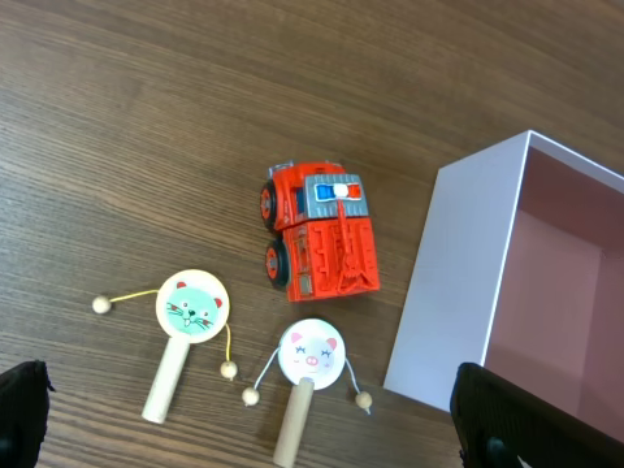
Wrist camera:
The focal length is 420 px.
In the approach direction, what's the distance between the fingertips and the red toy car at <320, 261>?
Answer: 151 mm from the fingertips.
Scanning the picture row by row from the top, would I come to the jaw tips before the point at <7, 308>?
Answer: No.
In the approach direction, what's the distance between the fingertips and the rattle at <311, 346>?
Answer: 167 mm from the fingertips.
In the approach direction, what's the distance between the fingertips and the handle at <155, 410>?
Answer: 118 mm from the fingertips.
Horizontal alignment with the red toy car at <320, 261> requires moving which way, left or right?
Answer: Easy: right.
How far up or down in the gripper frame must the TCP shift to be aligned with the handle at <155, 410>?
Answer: The up/down offset of the handle at <155, 410> from the tool axis, in the tool frame, is 143 mm down.
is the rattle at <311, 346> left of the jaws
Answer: no
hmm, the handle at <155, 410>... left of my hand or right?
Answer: Left, as far as I can tell.
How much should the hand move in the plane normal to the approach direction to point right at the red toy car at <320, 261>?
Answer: Go 41 mm to the right and 55 mm down.
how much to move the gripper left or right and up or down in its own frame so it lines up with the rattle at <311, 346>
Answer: In the gripper's own frame, pointing the fingers straight at the rattle at <311, 346> calls for a shift of 43 mm to the right and 134 mm down.
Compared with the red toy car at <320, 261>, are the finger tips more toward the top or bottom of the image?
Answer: The finger tips are closer to the bottom edge than the red toy car at <320, 261>.
